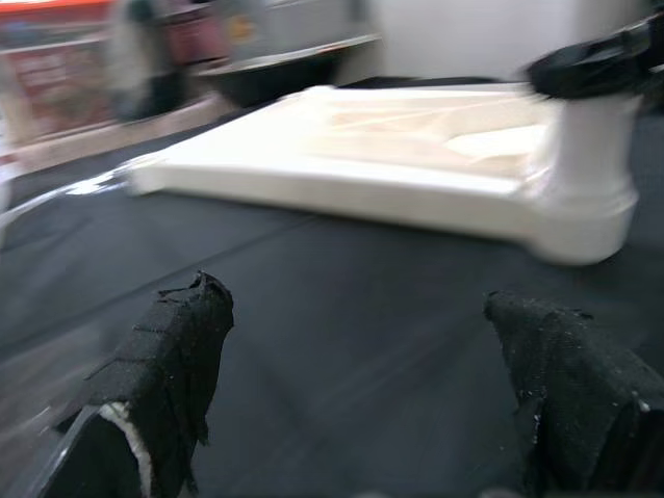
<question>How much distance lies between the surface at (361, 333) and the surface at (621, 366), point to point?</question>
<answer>177 mm</answer>
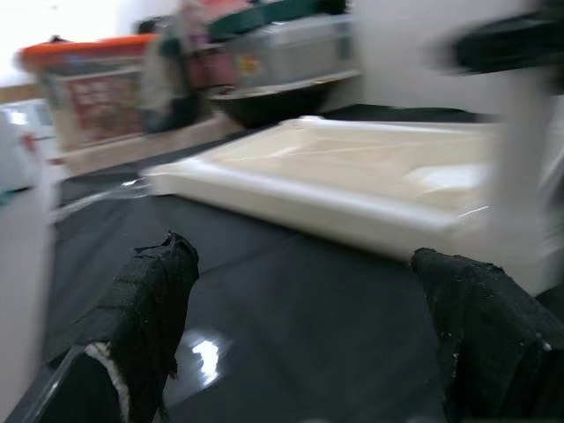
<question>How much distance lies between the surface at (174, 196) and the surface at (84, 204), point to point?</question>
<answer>145 mm</answer>
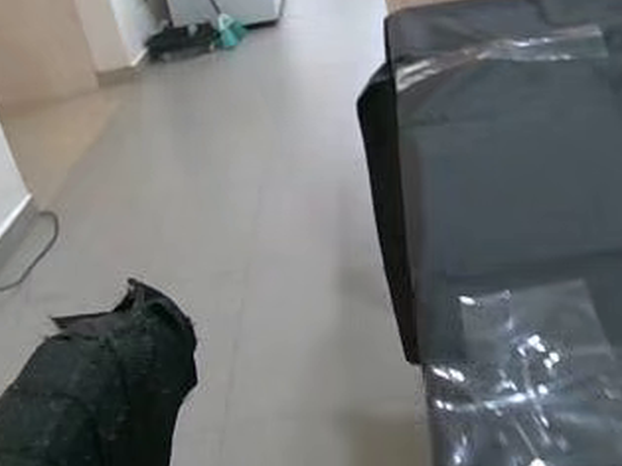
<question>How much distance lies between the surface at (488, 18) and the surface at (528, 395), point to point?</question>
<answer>526 mm</answer>
